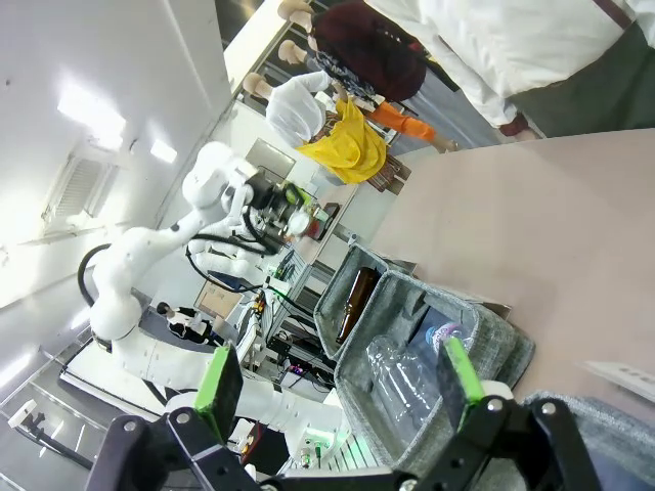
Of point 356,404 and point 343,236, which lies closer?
point 356,404

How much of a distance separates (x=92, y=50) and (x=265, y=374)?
2.468m

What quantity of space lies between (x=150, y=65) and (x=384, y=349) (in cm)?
299.9

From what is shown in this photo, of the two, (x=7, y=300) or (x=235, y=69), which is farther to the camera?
(x=235, y=69)

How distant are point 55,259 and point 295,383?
2.362m

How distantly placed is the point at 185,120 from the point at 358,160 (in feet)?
9.005

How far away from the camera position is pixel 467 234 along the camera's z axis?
2.167 ft

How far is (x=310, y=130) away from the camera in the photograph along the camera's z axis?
2312mm

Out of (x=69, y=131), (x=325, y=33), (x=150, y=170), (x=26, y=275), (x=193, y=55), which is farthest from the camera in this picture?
(x=150, y=170)

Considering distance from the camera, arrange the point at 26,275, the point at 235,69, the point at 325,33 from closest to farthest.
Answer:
1. the point at 325,33
2. the point at 26,275
3. the point at 235,69

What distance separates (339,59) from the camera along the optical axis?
1.822m

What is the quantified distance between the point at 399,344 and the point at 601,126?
0.509 m

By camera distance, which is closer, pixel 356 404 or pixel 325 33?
pixel 356 404

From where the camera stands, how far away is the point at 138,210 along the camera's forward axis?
416.0 cm

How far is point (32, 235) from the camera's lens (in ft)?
7.042

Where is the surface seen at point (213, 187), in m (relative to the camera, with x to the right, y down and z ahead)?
(-0.287, -0.163, 0.887)

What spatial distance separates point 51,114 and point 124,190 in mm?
1784

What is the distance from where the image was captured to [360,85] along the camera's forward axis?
6.321ft

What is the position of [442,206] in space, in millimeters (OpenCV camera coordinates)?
(256, -106, 805)

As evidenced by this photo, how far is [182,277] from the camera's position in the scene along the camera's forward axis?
5189 millimetres

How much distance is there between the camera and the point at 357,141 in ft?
7.582

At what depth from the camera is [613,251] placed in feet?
1.122

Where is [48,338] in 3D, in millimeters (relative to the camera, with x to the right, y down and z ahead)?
(-3012, 913, 3134)
